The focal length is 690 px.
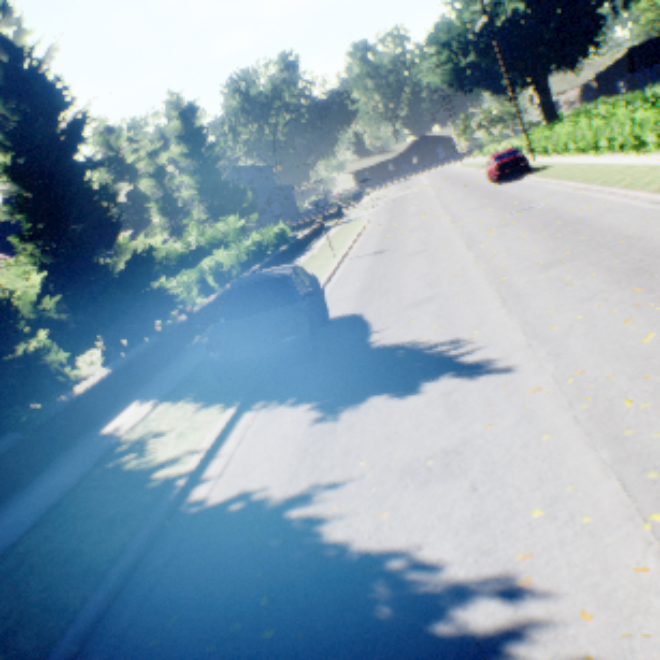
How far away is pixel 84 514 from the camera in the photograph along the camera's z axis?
27.5ft

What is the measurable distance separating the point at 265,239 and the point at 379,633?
30.0 metres

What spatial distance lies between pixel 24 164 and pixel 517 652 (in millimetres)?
15772

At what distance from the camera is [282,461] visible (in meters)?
8.46

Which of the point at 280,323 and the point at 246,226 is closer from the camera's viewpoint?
the point at 280,323

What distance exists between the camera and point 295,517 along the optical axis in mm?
6918

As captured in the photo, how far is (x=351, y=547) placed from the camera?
6.07 meters

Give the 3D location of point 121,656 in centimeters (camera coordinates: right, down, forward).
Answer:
(-165, 251, 550)

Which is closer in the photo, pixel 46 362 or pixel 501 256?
pixel 46 362

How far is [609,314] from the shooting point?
10.0 metres

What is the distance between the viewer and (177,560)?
6.79 metres

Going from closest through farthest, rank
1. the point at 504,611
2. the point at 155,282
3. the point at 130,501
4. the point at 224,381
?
the point at 504,611
the point at 130,501
the point at 224,381
the point at 155,282

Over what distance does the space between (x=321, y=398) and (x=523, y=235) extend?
10.6 m

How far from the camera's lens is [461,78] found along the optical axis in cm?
6832

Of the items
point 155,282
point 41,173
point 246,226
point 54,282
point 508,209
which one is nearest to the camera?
point 41,173

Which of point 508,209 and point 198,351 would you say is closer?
point 198,351

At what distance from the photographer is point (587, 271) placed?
12.8m

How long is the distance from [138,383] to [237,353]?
4373 mm

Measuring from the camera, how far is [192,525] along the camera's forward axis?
746 centimetres

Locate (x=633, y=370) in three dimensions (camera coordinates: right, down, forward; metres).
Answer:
(3.12, 0.38, 7.89)

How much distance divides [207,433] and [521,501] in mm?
5292

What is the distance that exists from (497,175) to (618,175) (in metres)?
14.0

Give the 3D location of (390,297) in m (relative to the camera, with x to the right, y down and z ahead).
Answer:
(1.32, -0.81, 16.46)
